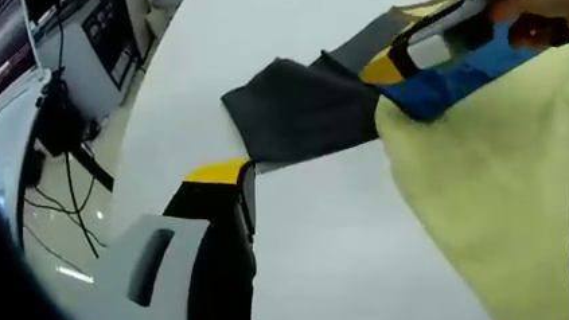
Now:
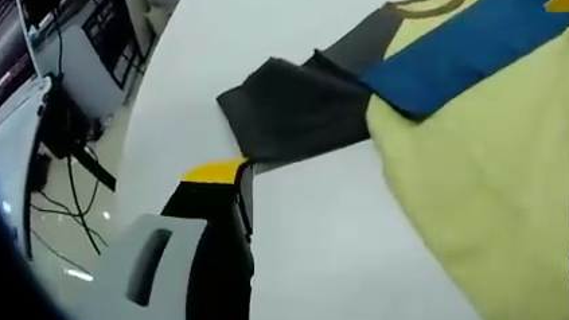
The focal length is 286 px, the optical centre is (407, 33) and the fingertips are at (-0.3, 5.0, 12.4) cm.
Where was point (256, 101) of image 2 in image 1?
[261, 101]
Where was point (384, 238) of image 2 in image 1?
[392, 238]
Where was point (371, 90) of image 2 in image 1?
[379, 92]
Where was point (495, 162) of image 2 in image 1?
[502, 163]
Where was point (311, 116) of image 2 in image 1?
[319, 116]
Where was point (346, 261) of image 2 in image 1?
[354, 261]
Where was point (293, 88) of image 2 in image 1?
[300, 88]
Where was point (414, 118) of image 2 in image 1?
[422, 120]
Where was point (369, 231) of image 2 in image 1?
[377, 231]
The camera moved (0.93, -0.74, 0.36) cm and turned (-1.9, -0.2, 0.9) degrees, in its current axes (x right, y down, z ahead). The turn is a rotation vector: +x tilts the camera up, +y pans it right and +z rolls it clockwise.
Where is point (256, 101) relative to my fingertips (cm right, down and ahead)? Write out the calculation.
In image 1: (261, 101)
Lens distortion: too large to triangulate
Depth ~ 27.7 cm
Right of the camera ~ -16.6 cm
Down from the camera ~ 7.5 cm
Offset = (right, down, depth) - fingertips = (-16.6, 7.5, 27.7) - (-0.3, 5.0, 12.4) = (-16.3, 2.5, 15.3) cm
Between the fingers? no
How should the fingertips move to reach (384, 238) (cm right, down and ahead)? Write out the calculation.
In image 1: (392, 238)
Lens distortion: too large to triangulate
Depth ~ 17.0 cm
Right of the camera ~ -1.7 cm
Down from the camera ~ 15.0 cm
Offset = (right, down, depth) - fingertips = (-1.7, 15.0, 17.0) - (-0.3, 5.0, 12.4) = (-1.4, 10.0, 4.6) cm
Between the fingers? no
